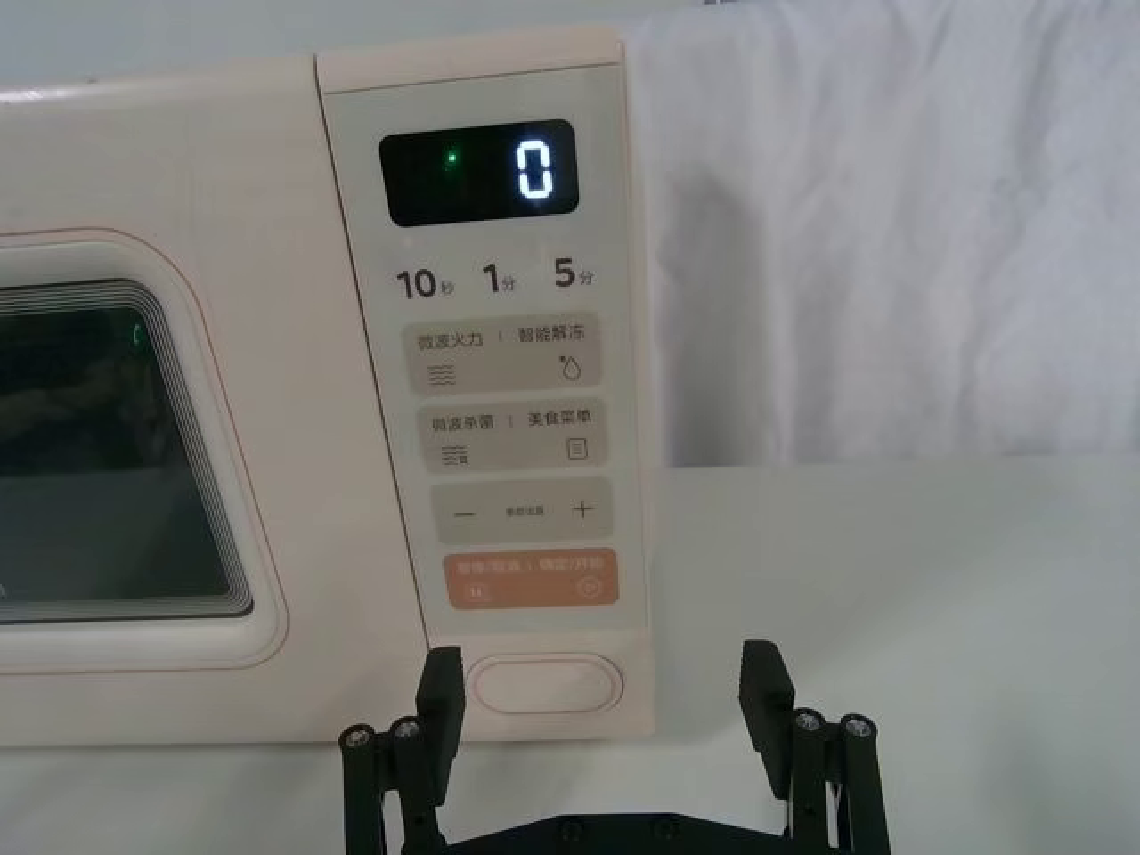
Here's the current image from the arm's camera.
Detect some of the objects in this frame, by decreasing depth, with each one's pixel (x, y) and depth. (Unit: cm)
1. white curtain: [877, 228], 50.0 cm
2. pink microwave oven: [321, 374], 21.4 cm

